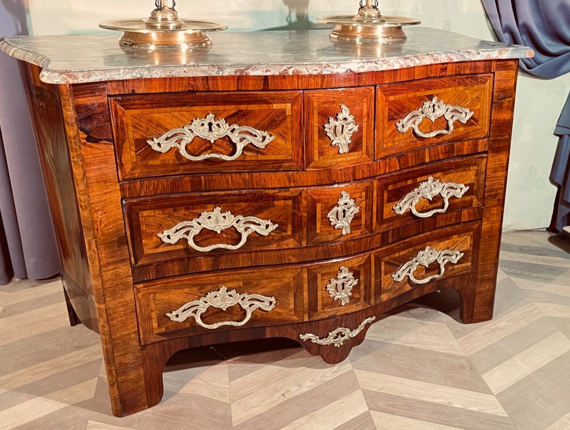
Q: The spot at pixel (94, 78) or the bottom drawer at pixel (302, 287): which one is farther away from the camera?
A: The bottom drawer at pixel (302, 287)
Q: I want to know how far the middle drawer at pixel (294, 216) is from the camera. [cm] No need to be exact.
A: 231 centimeters
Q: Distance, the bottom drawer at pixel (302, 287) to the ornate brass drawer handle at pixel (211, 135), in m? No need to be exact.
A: 0.51 meters
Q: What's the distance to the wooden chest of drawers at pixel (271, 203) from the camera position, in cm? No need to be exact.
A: 228 centimeters
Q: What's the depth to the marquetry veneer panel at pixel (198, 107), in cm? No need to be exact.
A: 216 centimeters
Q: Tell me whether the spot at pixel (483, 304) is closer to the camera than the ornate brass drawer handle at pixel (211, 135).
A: Nope
